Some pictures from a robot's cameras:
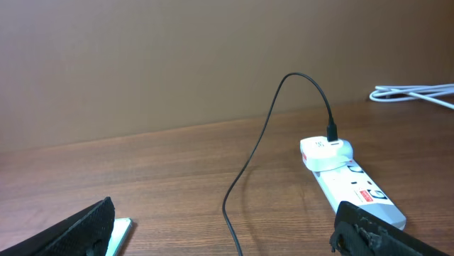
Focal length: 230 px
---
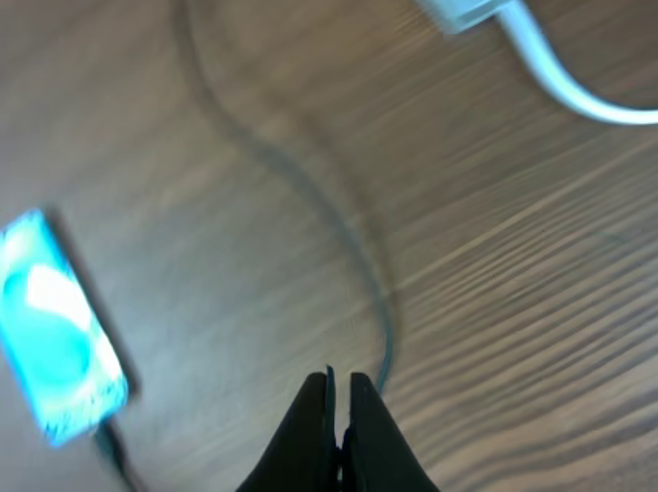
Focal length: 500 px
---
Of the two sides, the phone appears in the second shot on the left.
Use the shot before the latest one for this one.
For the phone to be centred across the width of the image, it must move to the right.
